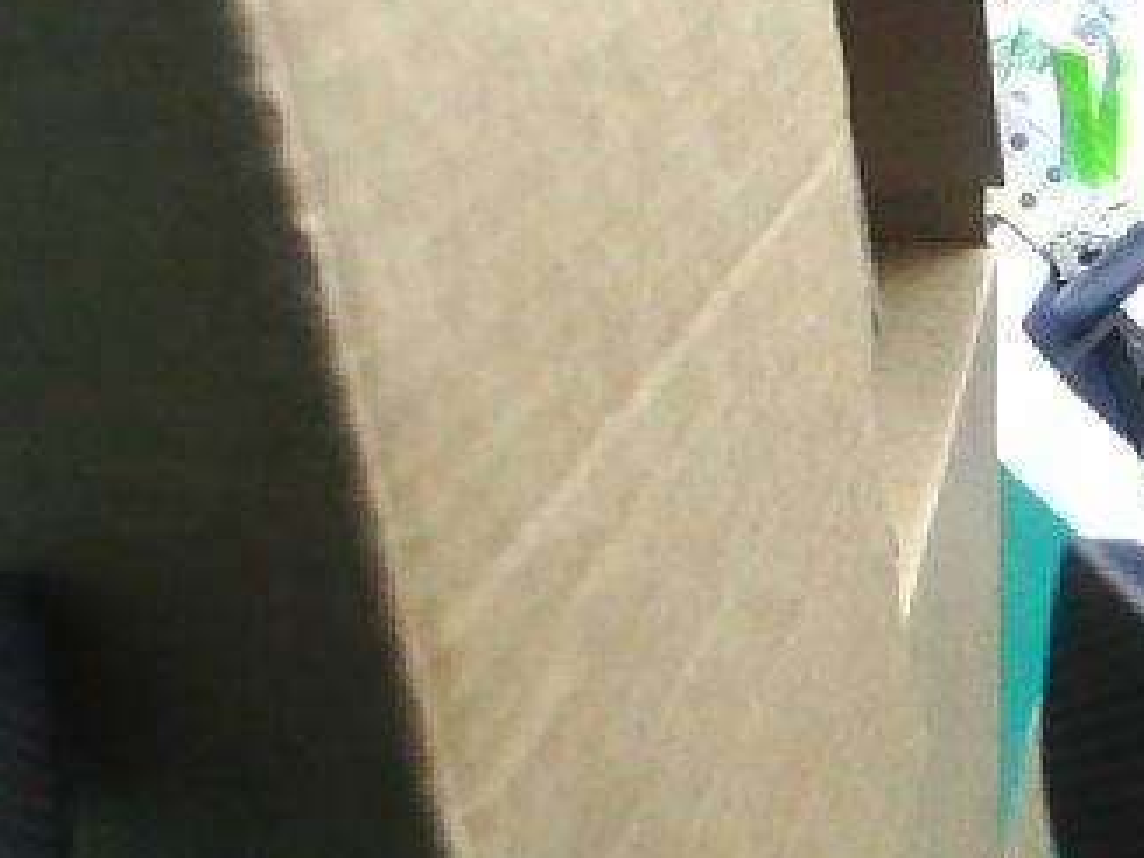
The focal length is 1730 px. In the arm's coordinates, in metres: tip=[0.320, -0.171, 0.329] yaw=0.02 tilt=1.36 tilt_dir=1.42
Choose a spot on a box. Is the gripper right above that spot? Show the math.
Box: at (481, 176)
Where the gripper would land: (539, 701)
Gap right in the picture ≈ -0.021 m
Gap up in the picture ≈ 0.020 m
Picture right, in the arm's axes = (cos(yaw), sin(yaw)) = (cos(0.02), sin(0.02)) = (1.000, 0.020)
Picture up, in the arm's axes = (-sin(yaw), cos(yaw)) = (-0.020, 1.000)
Move = gap right × picture right + gap up × picture up = -0.021 × (1.000, 0.020) + 0.020 × (-0.020, 1.000) = (-0.021, 0.020) m
Target = tip + move = (0.320, -0.171) + (-0.021, 0.020) = (0.299, -0.151) m
Distance to move = √((-0.021)² + 0.020²) = 0.029 m
Lined up (within 0.02 m)? 0.029 ≥ 0.02, so no
